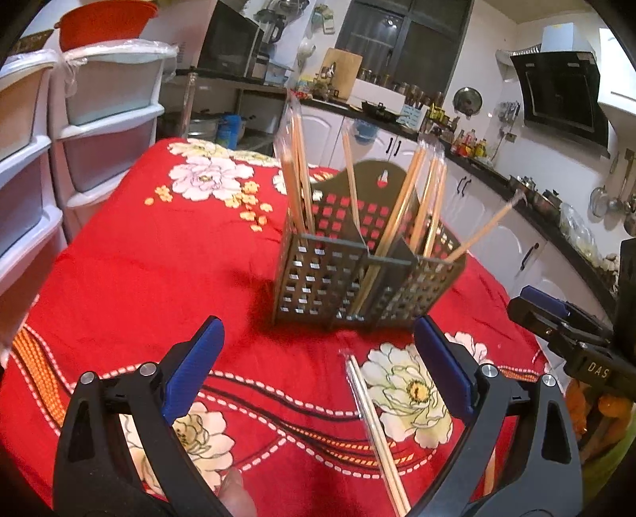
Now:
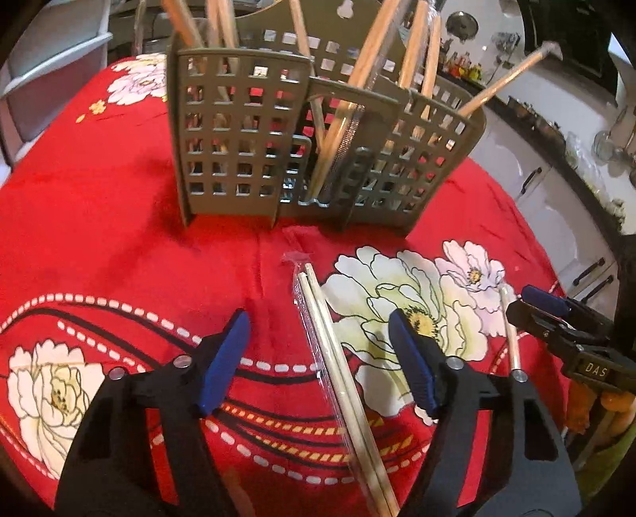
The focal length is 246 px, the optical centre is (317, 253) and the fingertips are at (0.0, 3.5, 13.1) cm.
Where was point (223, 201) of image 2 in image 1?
[301, 315]
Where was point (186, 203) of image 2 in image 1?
[276, 314]
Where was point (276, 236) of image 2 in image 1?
[332, 338]
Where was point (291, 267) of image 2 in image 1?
[343, 357]
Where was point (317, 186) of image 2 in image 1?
[357, 307]
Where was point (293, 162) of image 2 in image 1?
[347, 297]
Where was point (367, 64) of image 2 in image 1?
[393, 227]
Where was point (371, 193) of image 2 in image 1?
[390, 311]
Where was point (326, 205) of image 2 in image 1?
[363, 319]
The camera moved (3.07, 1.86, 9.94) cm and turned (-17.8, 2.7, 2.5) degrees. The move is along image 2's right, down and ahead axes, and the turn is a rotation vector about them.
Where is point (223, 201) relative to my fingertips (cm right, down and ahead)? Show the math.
Same point in image 1: (301, 315)
Lens distortion: too large to triangulate
Depth by eye ≈ 14.1 cm
Right of the camera ≈ -5.7 cm
Down from the camera ≈ -3.2 cm
From the fingertips = (right, down, depth) − fingertips = (-5.7, -3.2, 14.1) − (0.0, 3.5, 13.1) = (-5.7, -6.7, 1.0) cm
Between the fingers? no
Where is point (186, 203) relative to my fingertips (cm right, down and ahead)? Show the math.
Same point in image 1: (276, 314)
Lens distortion: too large to triangulate
Depth by eye ≈ 13.2 cm
Right of the camera ≈ -8.0 cm
Down from the camera ≈ -3.1 cm
From the fingertips = (right, down, depth) − fingertips = (-8.0, -3.1, 13.2) − (0.0, 3.5, 13.1) = (-8.0, -6.6, 0.1) cm
Between the fingers? no
